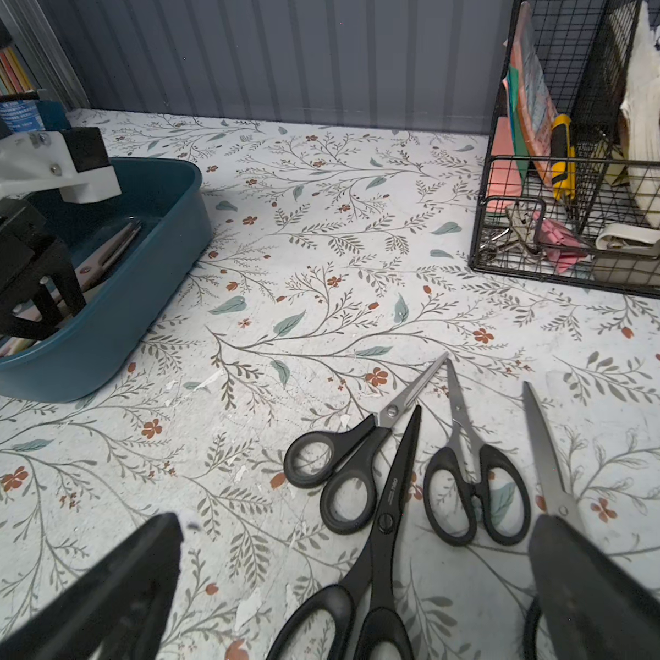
1. 0.06 m forward along the gripper axis — would that still leave it short of the teal storage box at (73,363)? Return a boolean.
true
2. Would the black-handled scissors at (366,436) remain out ahead of the end effector after it moves 0.18 m forward? Return a boolean.
false
3. what's the side-to-side gap from the fingers to the teal storage box at (73,363)
Measure in m. Roughly is fine.
0.19 m left, roughly.
